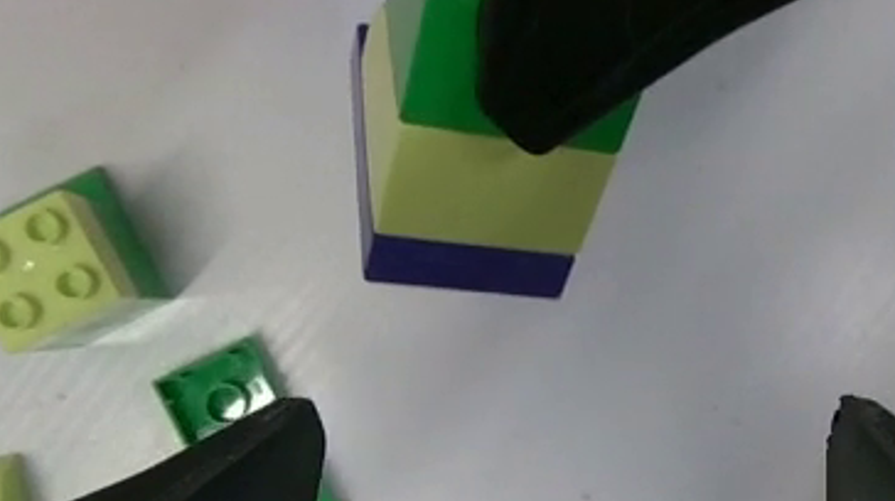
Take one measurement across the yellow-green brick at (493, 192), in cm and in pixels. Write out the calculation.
True size ≈ 3.7 cm
Endpoints: (365, 113), (578, 245)
Size in the image = sqrt((578 - 365)^2 + (245 - 113)^2) = 251 px
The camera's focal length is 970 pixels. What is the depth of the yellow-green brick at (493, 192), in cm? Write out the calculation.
Depth = focal length * true size / size in the image = 970 * 3.7 / 251 = 14.3 cm
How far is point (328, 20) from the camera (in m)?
0.310
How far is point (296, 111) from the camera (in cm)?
30.8
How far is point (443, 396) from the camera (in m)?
0.316
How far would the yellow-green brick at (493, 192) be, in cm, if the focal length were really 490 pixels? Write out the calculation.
Depth = focal length * true size / size in the image = 490 * 3.7 / 251 = 7.2 cm
